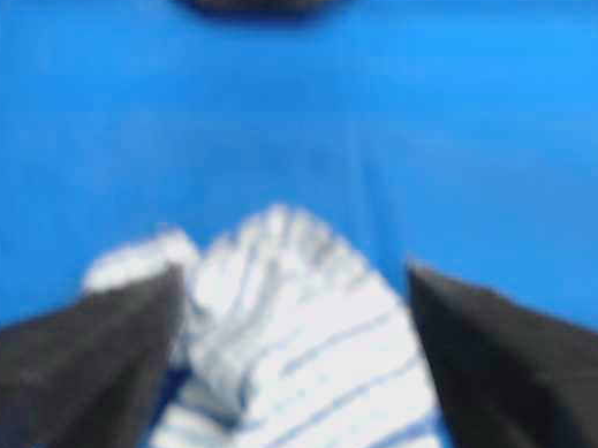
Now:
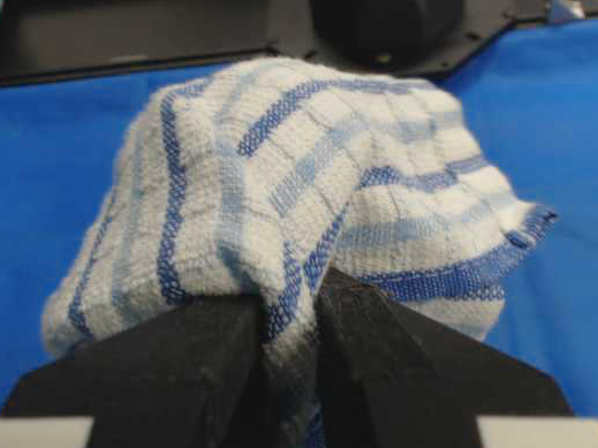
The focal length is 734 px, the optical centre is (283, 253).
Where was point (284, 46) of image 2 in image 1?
out of view
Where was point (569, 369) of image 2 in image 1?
[401, 253]
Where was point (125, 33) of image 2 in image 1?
out of view
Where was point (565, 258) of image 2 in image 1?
[410, 164]
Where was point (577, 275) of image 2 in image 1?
[419, 179]
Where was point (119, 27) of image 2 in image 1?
out of view
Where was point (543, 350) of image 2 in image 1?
[380, 237]
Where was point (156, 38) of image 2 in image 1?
out of view
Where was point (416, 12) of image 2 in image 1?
out of view
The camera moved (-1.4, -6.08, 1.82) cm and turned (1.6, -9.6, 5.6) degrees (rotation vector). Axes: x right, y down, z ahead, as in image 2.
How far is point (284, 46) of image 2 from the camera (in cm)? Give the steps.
Match in image 1: out of view, so can't triangulate
Estimated depth ≈ 61.4 cm
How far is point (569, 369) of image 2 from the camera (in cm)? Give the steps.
Match in image 1: (401, 253)
Lens distortion: small
Corrected for the turn = (401, 253) rotated by (-1.6, 9.6, -5.6) degrees = (532, 256)
Disparity in y = 256 - 369 = -113 px
Pixels from centre = 256 - 253 = 3 px
Depth = (focal length * move down - pixels from centre * move ahead) / disparity = (734 * (-6.08) - 3 * 1.82) / (-113) = (-4462.72 - 5.46) / (-113) = -4468.18 / (-113) = 39.5 cm
